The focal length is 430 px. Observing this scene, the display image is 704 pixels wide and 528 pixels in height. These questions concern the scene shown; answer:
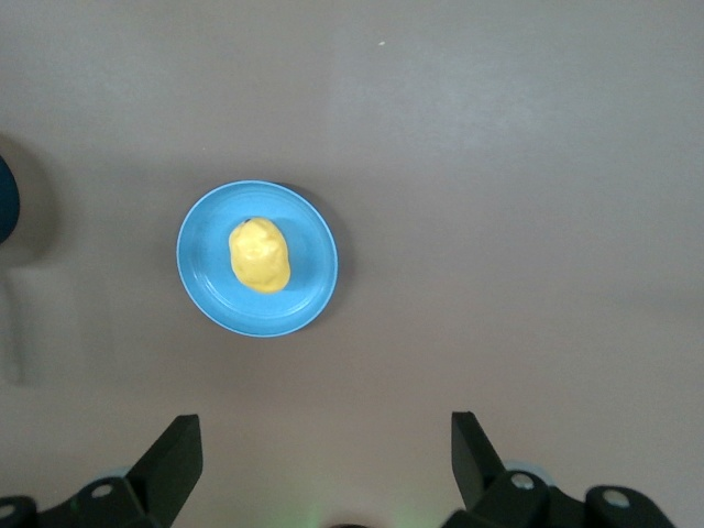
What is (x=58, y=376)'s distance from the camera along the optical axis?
60.7 centimetres

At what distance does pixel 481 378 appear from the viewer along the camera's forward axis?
1.858 feet

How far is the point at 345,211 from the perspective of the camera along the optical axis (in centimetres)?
51.4

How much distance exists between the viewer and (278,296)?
21.34 inches

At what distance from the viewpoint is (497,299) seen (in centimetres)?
53.4

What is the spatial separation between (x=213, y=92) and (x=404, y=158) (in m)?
0.23

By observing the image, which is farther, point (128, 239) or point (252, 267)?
point (128, 239)

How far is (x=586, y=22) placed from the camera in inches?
17.43

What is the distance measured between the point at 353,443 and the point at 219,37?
1.795 feet

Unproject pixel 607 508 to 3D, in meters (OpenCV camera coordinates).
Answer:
(0.055, 0.053, 0.092)

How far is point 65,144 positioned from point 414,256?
0.45 metres

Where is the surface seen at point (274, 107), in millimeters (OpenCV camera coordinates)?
(-92, -181, 485)

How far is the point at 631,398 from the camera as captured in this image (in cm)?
56.2

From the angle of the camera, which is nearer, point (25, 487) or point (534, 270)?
point (534, 270)

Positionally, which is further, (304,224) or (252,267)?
(304,224)

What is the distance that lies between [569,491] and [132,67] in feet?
2.63

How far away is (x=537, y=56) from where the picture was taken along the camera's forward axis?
17.89 inches
